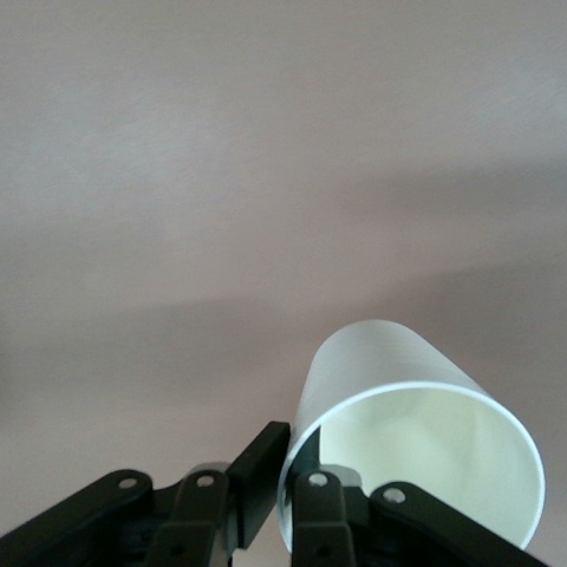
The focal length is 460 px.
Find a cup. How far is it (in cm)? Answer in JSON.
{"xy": [397, 412], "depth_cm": 22.2}
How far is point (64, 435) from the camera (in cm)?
36.1
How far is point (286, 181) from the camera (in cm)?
31.7
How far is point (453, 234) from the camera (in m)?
0.328
